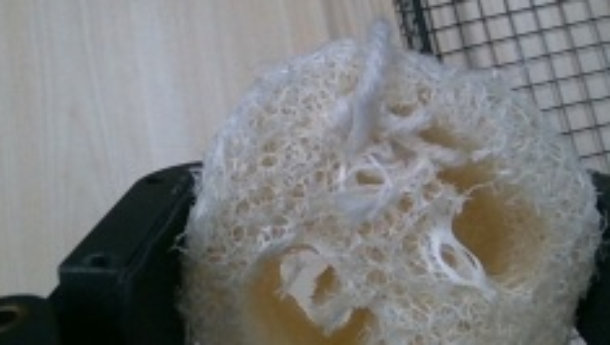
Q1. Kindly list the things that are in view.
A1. Loofah, cord, black gripper jaws, wire grid, light wood-grain surface.

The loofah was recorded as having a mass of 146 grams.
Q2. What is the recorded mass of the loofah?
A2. The recorded mass of the loofah is 146 grams.

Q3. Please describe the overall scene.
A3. A pale, fibrous loofah with hollow openings and a short cord fills much of the view, positioned between the black jaws of a gripper. Beneath it is a light surface with a wood-grain appearance. A dark wire grid is visible in the upper right corner.

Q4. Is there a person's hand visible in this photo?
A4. No, there is not.

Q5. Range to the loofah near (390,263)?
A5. 66 millimetres from the camera.

